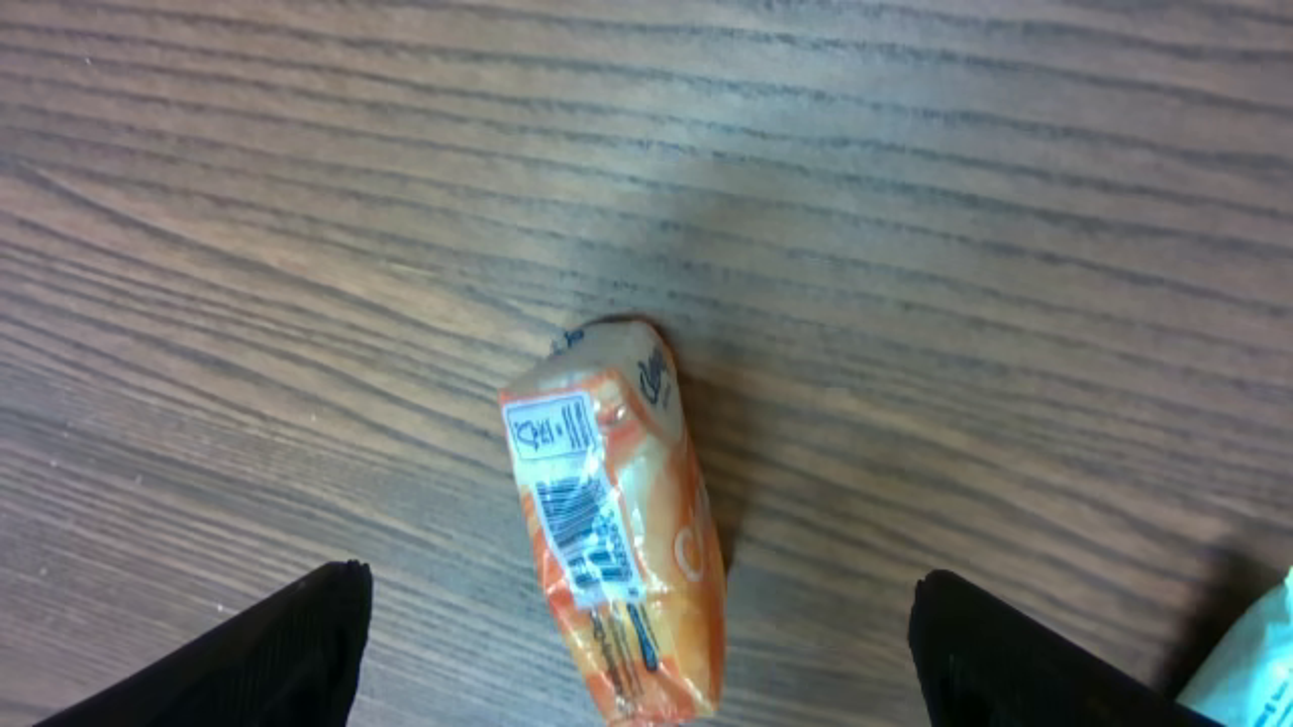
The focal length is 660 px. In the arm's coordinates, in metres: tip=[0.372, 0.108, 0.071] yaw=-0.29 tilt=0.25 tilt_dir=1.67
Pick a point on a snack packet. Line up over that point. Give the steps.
Snack packet: pixel (599, 443)
Where the gripper would land: (654, 524)
Gap right in the picture ≈ -0.011 m
Gap up in the picture ≈ 0.016 m
Picture right, in the arm's axes = (cos(yaw), sin(yaw)) = (cos(-0.29), sin(-0.29)) = (0.958, -0.286)
Picture up, in the arm's axes = (-sin(yaw), cos(yaw)) = (0.286, 0.958)
Move = gap right * picture right + gap up * picture up = -0.011 * (0.958, -0.286) + 0.016 * (0.286, 0.958) = (-0.006, 0.018) m
New position = tip + move = (0.372, 0.108) + (-0.006, 0.018) = (0.366, 0.126) m
Length of the move = sqrt((-0.006)^2 + 0.018^2) = 0.019 m
Lined up before moving (within 0.02 m)? 0.019 < 0.02, so yes
